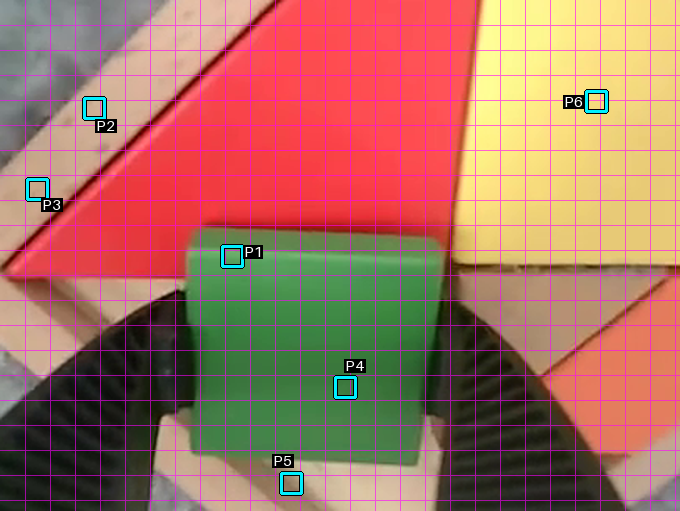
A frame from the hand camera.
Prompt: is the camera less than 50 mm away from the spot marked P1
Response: nope

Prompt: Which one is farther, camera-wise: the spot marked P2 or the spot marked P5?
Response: the spot marked P5

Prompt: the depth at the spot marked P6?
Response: 122 mm

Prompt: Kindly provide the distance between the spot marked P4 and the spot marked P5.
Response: 38 mm

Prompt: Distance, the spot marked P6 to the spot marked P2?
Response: 78 mm

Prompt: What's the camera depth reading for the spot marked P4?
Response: 121 mm

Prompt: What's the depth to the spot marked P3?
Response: 115 mm

